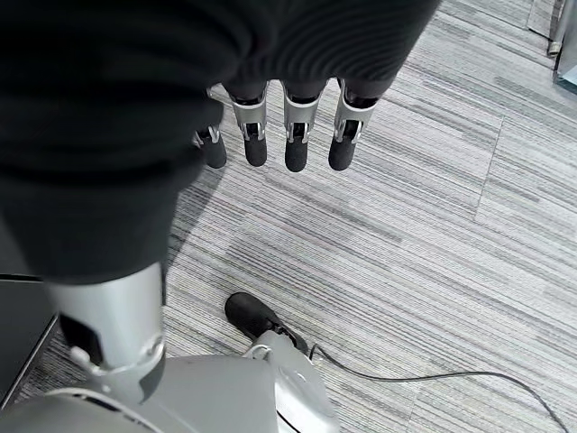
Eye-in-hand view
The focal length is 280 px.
Relative to the camera, the surface at (457, 80) sits at a depth of 71.3 centimeters.
The Euclidean distance from the surface at (381, 390) to the surface at (132, 376) measures 58.2 centimeters.
As the crow flies, the surface at (457, 80) to the surface at (275, 114) is 46.9 centimeters.
In the depth comparison of the surface at (196, 336) and the surface at (132, 376), the closer one is the surface at (132, 376).
Comparing the surface at (350, 100) with the surface at (381, 390), the nearer to the camera is the surface at (350, 100).
From the lens, the surface at (343, 263) is about 59.3 centimeters away.
A string stretched from the surface at (350, 100) to the surface at (343, 263) would measure 50.3 centimeters.
The surface at (275, 114) has a depth from the camera of 67.6 centimeters.
